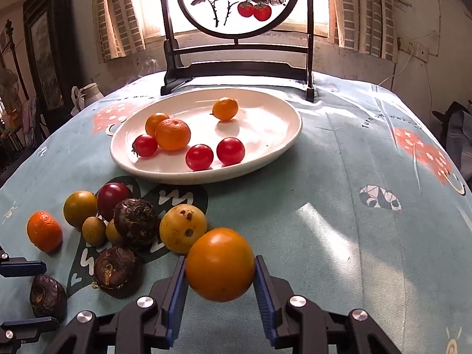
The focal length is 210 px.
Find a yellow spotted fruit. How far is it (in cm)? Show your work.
Pixel: (183, 228)
Opposite edges: (165, 246), (198, 208)
Apparent size = √((198 − 165)² + (246 − 208)²) = 50 px
Physical size ≈ 3.8 cm
Depth = focal length × physical size ÷ apparent size = 210 × 3.8 ÷ 50 = 16.0 cm
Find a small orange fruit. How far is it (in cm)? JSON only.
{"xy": [220, 264], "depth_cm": 9.8}
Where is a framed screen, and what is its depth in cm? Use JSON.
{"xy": [235, 67], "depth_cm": 43.0}
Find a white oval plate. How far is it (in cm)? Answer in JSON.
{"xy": [266, 121], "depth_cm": 28.9}
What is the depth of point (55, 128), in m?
1.325
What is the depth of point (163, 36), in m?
0.873
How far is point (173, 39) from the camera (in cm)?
40.4
